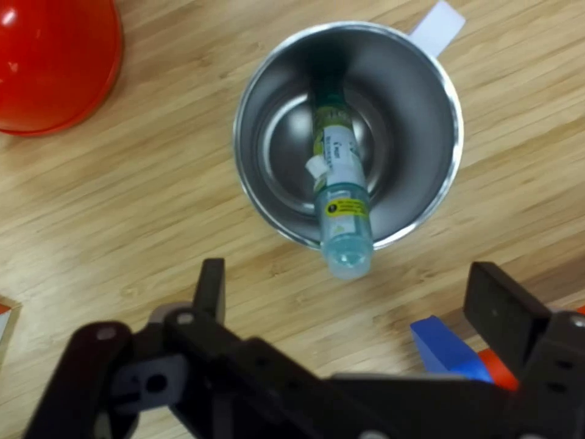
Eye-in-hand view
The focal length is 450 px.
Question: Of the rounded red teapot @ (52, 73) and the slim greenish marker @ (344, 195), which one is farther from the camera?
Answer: the rounded red teapot

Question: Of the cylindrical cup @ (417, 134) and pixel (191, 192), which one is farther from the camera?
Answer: pixel (191, 192)

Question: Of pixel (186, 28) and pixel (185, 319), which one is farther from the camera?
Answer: pixel (186, 28)

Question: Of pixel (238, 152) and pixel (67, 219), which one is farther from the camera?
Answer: pixel (67, 219)

